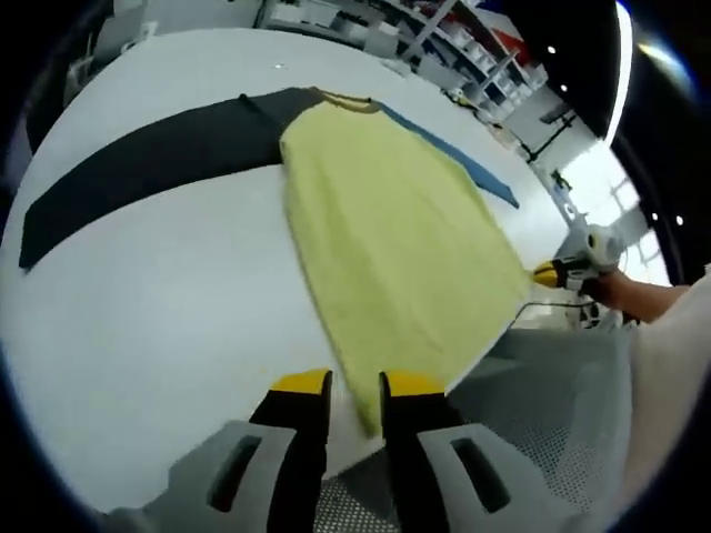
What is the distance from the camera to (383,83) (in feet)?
1.773

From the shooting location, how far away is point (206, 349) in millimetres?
116

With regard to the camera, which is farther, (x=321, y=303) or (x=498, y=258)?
(x=498, y=258)

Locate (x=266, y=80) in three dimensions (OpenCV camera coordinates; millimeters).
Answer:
(-159, -314, 283)

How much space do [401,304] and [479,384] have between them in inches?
4.57

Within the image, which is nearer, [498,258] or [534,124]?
[498,258]

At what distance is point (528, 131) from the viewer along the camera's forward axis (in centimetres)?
341.8

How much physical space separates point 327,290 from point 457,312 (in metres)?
0.138

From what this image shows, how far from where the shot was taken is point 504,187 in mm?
545

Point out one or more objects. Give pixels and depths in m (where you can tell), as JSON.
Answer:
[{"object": "white counter", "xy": [144, 322]}, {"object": "garment", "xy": [389, 255], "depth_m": 0.217}]

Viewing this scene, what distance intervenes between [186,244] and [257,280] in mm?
62

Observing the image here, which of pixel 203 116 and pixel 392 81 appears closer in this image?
pixel 203 116

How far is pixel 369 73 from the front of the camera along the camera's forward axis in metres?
0.548

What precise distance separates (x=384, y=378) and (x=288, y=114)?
305mm

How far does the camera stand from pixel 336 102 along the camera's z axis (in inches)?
12.52

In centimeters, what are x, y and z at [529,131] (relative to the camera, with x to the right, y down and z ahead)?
(357.0, -283.7, 340.3)

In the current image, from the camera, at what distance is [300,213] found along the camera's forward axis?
19.3 centimetres

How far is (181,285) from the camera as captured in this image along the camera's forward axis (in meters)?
0.123
